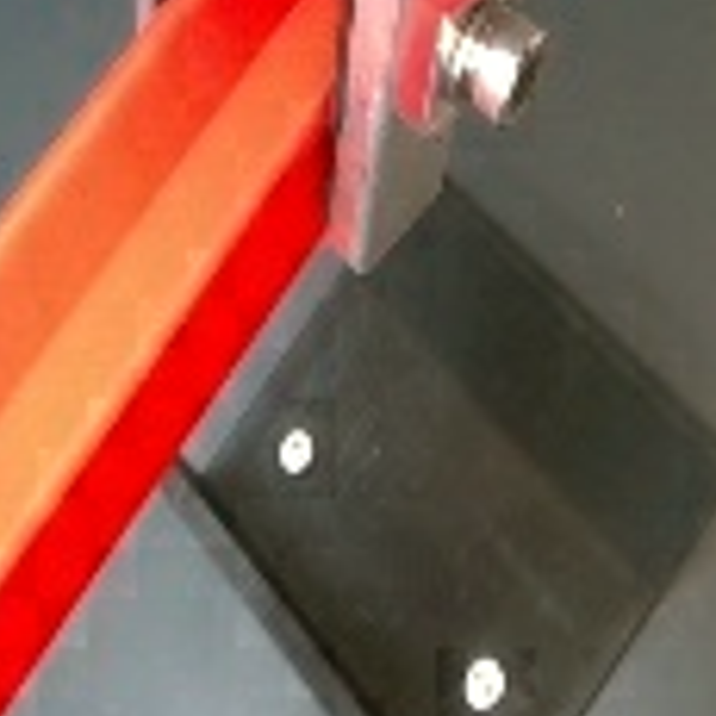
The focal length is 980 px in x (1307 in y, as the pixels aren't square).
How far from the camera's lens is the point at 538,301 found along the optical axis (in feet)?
0.92

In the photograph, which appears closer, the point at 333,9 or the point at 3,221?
the point at 3,221

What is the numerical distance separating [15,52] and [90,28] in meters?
0.03

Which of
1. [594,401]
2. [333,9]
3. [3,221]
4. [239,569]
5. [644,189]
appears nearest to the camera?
[3,221]

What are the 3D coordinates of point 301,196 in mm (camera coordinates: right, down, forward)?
(-8, -17, 135)

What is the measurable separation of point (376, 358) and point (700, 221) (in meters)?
0.10

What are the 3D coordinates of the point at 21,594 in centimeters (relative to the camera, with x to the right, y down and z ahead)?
(-4.0, 2.1, 11.4)

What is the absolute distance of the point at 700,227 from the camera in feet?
1.03

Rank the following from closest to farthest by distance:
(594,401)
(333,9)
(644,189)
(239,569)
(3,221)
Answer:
(3,221) → (333,9) → (239,569) → (594,401) → (644,189)

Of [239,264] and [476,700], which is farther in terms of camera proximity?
[476,700]

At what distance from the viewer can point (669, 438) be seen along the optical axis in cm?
26.8

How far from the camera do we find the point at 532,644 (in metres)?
0.29

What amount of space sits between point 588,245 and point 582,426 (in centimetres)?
5.5

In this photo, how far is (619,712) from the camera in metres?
0.29

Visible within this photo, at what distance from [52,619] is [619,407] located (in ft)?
0.62

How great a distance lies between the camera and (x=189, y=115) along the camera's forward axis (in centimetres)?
13.0

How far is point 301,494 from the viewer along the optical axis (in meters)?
0.31

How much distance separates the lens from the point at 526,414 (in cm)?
29.4

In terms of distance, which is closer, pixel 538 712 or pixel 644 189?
pixel 538 712

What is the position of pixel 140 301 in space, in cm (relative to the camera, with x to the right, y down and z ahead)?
(-2.8, -0.5, 12.2)

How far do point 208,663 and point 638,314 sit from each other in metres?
0.15

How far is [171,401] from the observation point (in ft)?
0.41

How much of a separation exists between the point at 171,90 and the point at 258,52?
1.5 centimetres
